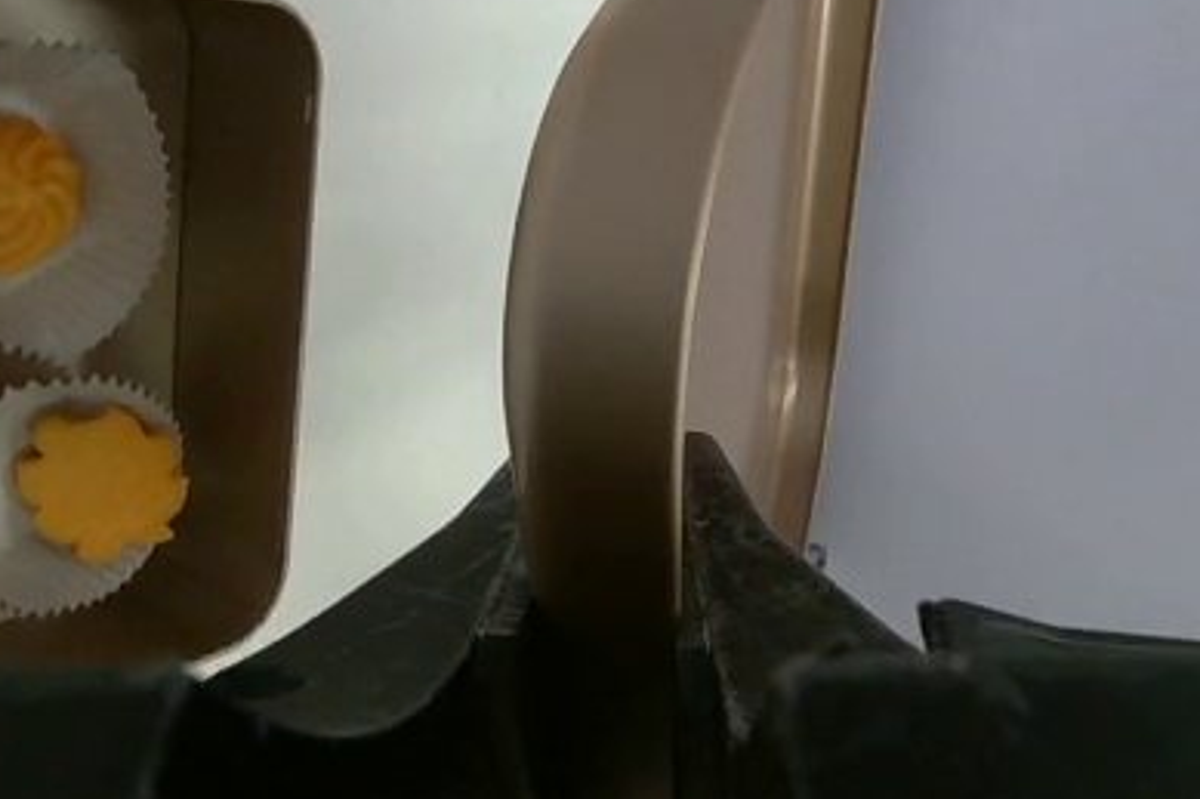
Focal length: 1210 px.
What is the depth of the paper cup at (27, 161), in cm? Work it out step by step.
Actual size ≈ 7.7 cm
Edge pixels: (27, 44), (27, 353)
Size in the image = 353 - 44 = 309 px
Depth = focal length · actual size / size in the image = 1210 · 7.7 / 309 = 30.2 cm
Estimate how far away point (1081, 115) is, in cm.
74.3
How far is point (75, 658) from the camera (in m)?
0.331
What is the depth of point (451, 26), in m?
0.438
